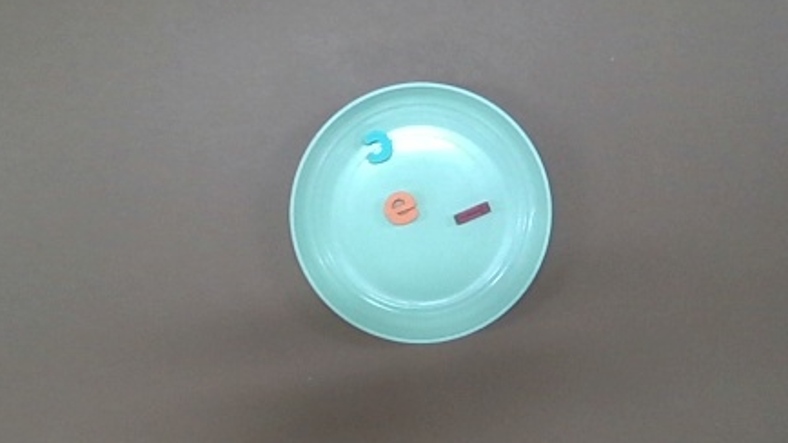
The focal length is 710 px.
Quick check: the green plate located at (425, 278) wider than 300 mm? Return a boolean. False
